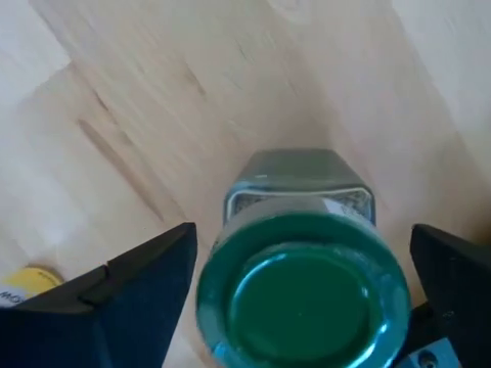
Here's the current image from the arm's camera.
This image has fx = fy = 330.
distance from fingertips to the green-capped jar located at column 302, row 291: 4 centimetres.
